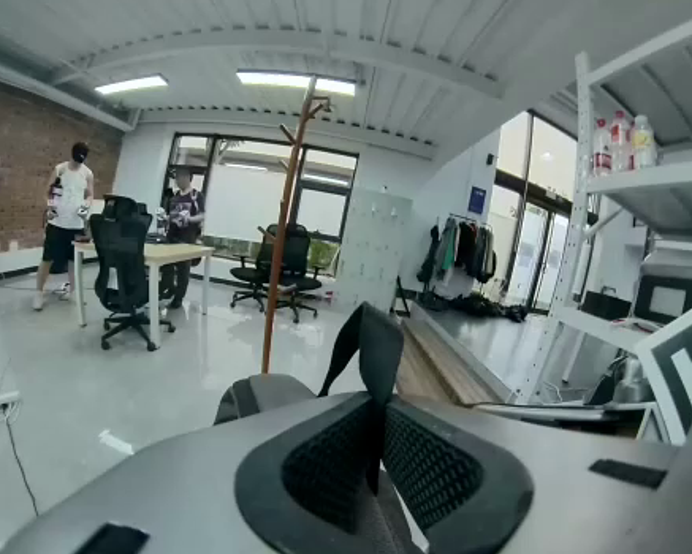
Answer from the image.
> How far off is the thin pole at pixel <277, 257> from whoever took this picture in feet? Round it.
Its depth is about 3 ft.
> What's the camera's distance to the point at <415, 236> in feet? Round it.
Roughly 12 ft from the viewpoint.
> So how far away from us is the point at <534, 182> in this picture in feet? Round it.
It's about 13 ft away.
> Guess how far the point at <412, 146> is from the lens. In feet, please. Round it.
About 11 ft from the camera.
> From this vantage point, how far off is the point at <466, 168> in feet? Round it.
The camera is 12 ft from the point at <466, 168>.
